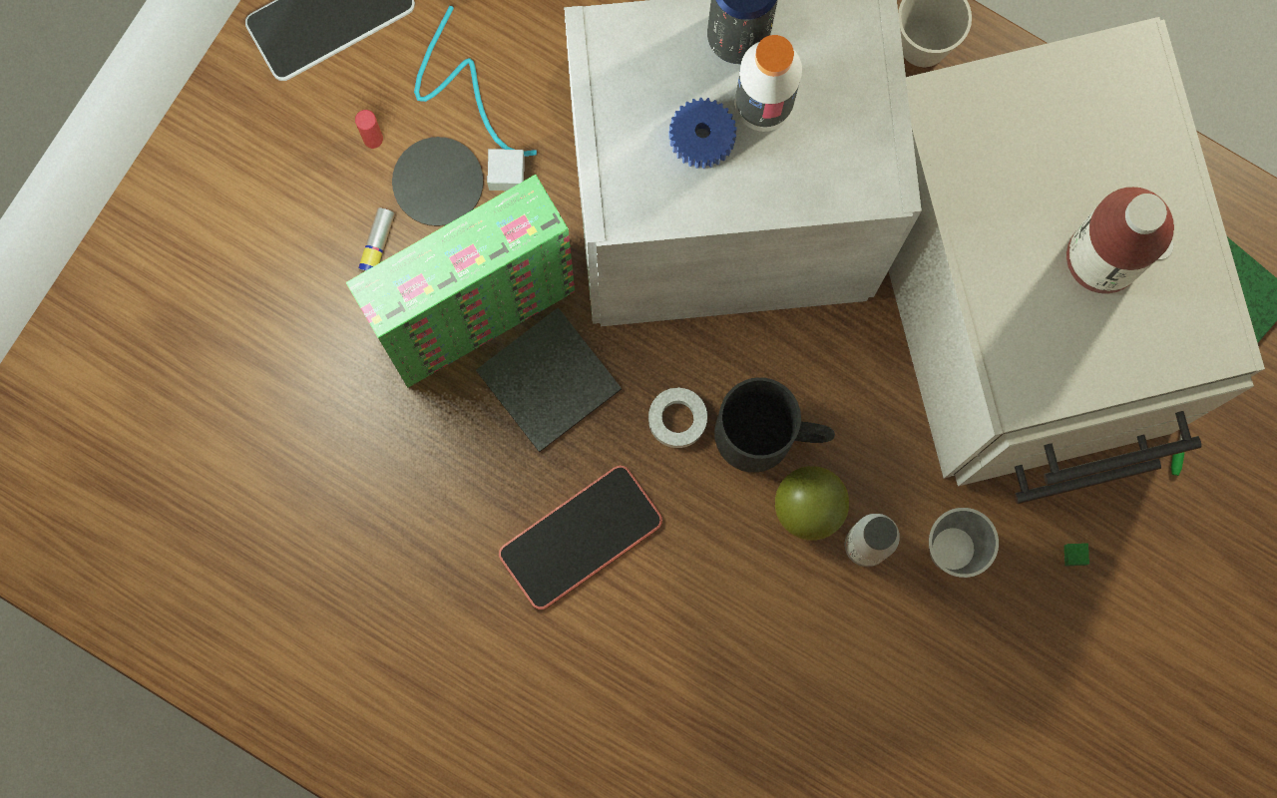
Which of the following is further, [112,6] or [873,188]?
[112,6]

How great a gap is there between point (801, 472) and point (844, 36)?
46.9cm

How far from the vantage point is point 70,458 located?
236.9 cm

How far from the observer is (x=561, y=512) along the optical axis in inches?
92.78

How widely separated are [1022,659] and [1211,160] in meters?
0.538

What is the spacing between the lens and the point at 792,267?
218.8cm

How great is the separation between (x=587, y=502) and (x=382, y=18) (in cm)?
53.1

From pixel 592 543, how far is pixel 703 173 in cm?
47.9

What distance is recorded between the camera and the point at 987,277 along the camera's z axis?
206.7 centimetres

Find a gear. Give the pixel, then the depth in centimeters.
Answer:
(707,121), 200.6 centimeters

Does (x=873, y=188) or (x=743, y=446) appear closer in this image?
(x=873, y=188)

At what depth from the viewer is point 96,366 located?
2.383 metres

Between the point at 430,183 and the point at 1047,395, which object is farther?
the point at 430,183

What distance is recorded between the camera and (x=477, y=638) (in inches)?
92.38

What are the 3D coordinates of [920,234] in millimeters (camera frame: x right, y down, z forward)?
(254, -148, 2171)

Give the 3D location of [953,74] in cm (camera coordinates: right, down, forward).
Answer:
(27.3, -28.2, 209.2)

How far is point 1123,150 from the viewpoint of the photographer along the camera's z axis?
2084 mm

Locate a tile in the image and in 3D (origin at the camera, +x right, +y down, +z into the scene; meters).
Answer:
[549,379], at (-0.088, -0.019, 2.375)

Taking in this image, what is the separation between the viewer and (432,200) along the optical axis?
240.5 centimetres
